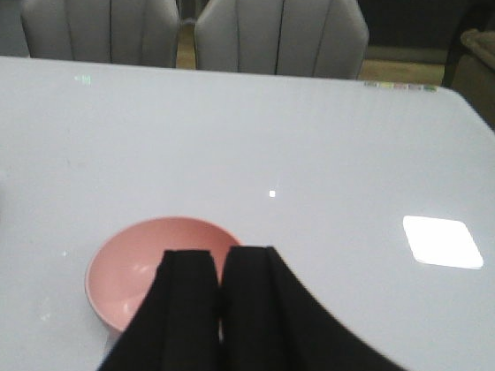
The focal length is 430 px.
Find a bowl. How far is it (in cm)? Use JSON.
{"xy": [120, 273], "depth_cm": 39.4}
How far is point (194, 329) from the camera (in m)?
0.08
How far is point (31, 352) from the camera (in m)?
0.36
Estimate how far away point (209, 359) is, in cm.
7.5
